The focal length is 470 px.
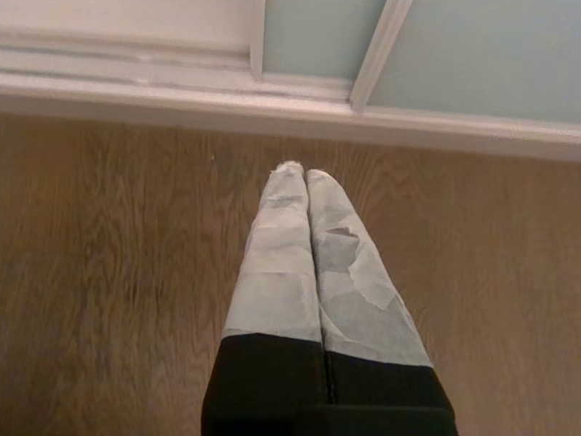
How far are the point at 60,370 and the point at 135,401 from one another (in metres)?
0.116

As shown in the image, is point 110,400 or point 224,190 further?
point 224,190

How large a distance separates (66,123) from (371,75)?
1.630 ft

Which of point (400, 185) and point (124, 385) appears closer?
point (124, 385)

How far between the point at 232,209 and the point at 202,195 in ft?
0.177

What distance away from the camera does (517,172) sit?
809mm

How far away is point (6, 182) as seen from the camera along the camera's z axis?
702 mm

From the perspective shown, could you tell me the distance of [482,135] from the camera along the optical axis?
0.753m

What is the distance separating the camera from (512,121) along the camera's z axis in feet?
2.374

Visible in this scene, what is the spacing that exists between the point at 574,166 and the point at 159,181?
2.325 ft

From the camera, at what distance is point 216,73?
2.343 feet

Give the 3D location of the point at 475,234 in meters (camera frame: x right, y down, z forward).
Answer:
(0.296, 0.025, 0.767)

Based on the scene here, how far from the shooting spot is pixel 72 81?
2.254 feet

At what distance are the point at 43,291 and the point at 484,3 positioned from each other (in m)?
0.684

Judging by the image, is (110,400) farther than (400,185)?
No

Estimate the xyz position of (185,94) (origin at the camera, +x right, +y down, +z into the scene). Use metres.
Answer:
(-0.163, -0.191, 0.702)

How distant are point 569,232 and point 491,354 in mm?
252

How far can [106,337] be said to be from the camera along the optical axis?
65.4 centimetres

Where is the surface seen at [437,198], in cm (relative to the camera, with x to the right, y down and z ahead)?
(23.9, -3.2, 77.6)

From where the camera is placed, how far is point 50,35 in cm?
69.9

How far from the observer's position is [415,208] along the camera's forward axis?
766 millimetres
